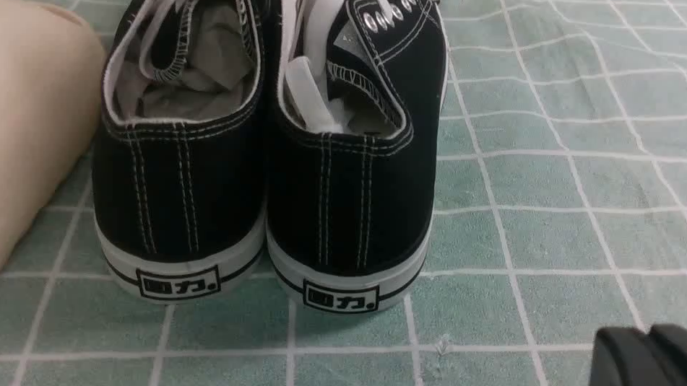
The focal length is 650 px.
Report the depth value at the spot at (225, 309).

around 267 mm

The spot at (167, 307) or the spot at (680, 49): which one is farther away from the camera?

the spot at (680, 49)

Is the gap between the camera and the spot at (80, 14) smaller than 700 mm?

yes

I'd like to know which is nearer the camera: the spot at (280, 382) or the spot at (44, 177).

the spot at (280, 382)

